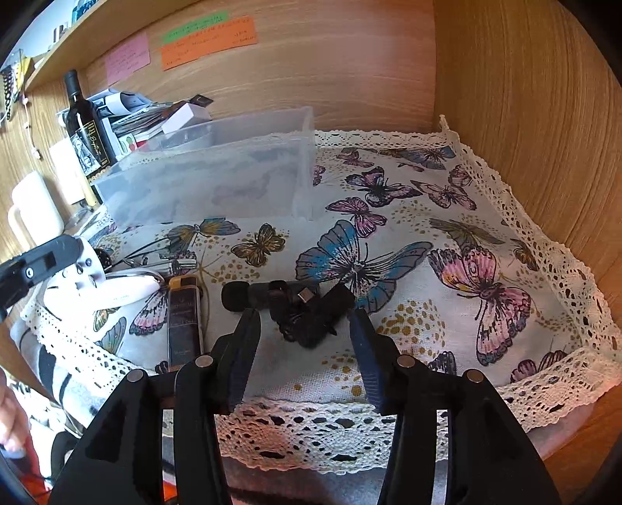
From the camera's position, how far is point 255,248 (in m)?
0.188

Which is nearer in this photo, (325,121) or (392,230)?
(392,230)

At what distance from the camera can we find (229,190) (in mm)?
200

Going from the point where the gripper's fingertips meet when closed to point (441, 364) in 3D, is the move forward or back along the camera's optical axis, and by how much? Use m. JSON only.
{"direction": "back", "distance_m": 0.026}

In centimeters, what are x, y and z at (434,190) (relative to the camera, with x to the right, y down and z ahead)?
(14.1, -7.3, 22.8)

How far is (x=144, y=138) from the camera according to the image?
32.5 centimetres

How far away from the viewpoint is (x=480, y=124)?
0.664 feet

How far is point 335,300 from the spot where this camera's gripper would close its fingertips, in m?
0.022

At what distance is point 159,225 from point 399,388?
26.0 cm

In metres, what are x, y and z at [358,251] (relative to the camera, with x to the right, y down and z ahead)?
(0.040, -0.005, 0.176)

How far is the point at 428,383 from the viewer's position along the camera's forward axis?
61mm

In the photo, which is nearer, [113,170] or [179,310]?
[179,310]

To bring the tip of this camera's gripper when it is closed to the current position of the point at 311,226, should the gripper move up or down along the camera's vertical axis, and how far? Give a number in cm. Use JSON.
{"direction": "up", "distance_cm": 6.3}

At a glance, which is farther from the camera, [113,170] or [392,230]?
[113,170]

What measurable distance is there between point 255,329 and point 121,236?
0.236 m

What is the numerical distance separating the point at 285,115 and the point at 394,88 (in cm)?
21.6

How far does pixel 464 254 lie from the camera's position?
0.140m

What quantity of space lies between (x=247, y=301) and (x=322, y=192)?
0.472 ft

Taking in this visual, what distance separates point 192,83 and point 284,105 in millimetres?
198

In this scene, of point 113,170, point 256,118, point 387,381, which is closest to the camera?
point 387,381

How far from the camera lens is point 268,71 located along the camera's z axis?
33.0 cm

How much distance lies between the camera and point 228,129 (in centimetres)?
30.8

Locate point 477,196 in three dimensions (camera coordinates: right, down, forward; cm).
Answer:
(20.1, -7.1, 22.0)

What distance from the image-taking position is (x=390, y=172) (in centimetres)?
25.9

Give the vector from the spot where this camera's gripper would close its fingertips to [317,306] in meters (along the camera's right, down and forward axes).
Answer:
(0.006, -0.009, 0.003)

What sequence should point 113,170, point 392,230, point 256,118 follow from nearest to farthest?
1. point 392,230
2. point 113,170
3. point 256,118

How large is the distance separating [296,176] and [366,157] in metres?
0.157
